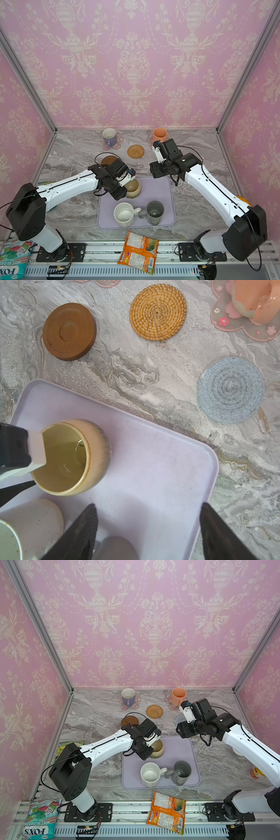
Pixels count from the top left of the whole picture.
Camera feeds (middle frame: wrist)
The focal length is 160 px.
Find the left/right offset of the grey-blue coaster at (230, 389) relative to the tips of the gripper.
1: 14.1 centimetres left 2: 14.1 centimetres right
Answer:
2
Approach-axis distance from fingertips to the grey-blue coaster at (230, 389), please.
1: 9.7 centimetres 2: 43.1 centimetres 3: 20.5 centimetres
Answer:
3
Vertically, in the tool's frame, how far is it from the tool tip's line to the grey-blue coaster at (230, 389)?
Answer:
1.0 centimetres up
